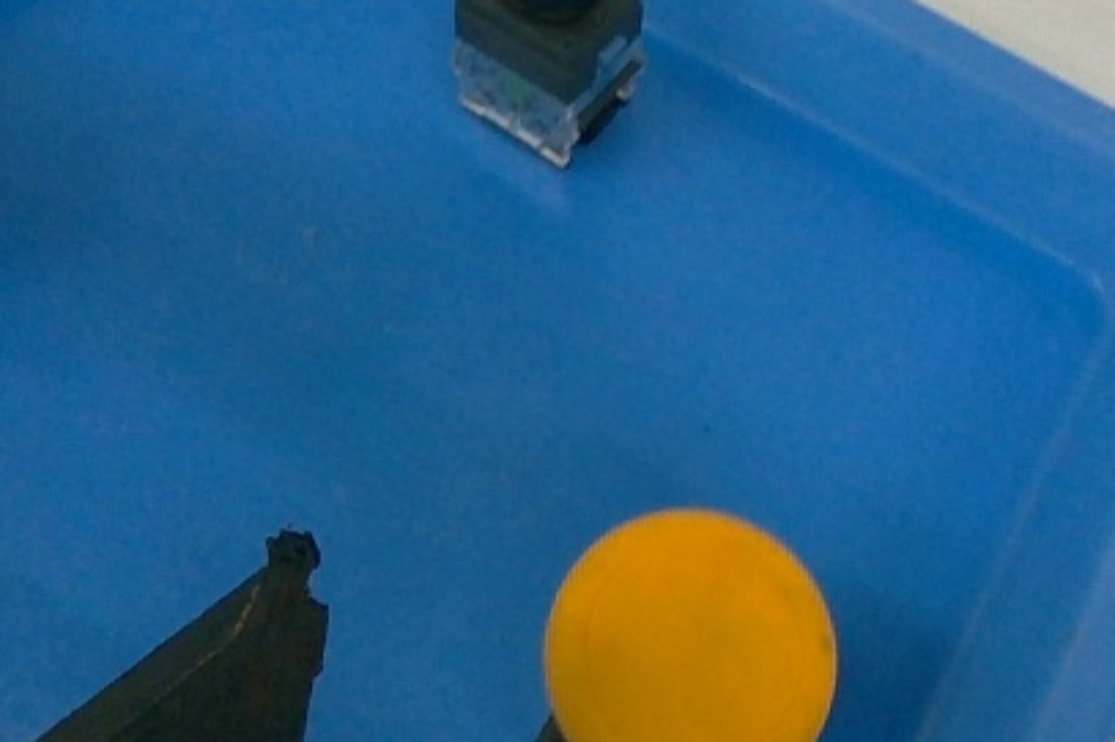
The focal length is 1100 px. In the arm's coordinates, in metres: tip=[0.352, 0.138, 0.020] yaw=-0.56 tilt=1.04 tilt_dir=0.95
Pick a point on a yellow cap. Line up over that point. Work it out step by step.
Yellow cap: at (686, 658)
Spot straight below the gripper: (705, 689)
Gap right in the picture ≈ -0.002 m
Gap up in the picture ≈ 0.003 m
Picture right, in the arm's axes = (cos(yaw), sin(yaw)) = (cos(-0.56), sin(-0.56)) = (0.847, -0.531)
Picture up, in the arm's axes = (-sin(yaw), cos(yaw)) = (0.531, 0.847)
Move = gap right × picture right + gap up × picture up = -0.002 × (0.847, -0.531) + 0.003 × (0.531, 0.847) = (0.000, 0.004) m
Goal = tip + move = (0.352, 0.138) + (0.000, 0.004) = (0.352, 0.142) m
Length of the move = √(0.000² + 0.004²) = 0.004 m
Lined up already (within 0.02 m)? 0.004 < 0.02, so yes
